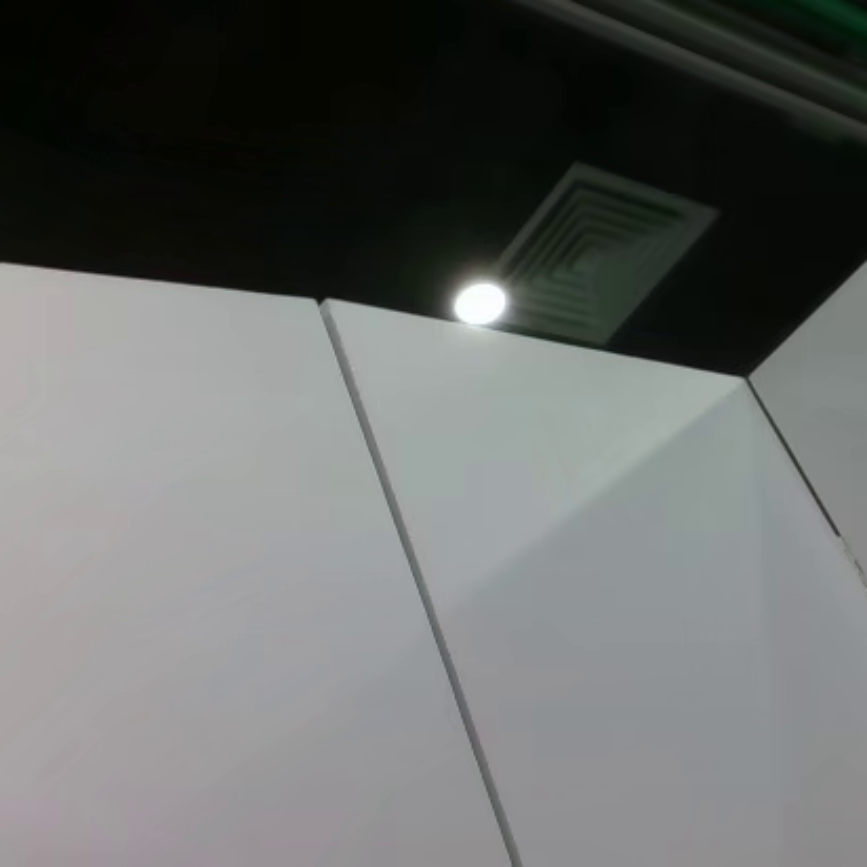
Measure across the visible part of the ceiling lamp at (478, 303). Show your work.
Physical span ≈ 11.6 cm
Edges: (453, 303), (506, 303)
Span in the image = 506 − 453 = 53 px
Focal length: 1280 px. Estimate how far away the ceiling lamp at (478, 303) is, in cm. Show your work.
Distance = focal length × physical span ÷ span in the image = 1280 × 11.6 ÷ 53 = 280.2 cm
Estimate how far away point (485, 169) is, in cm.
243.9
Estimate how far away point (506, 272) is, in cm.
268.0
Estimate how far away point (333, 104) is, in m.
2.180
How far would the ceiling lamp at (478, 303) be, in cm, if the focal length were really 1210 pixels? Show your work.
Distance = focal length × physical span ÷ span in the image = 1210 × 11.6 ÷ 53 = 264.8 cm
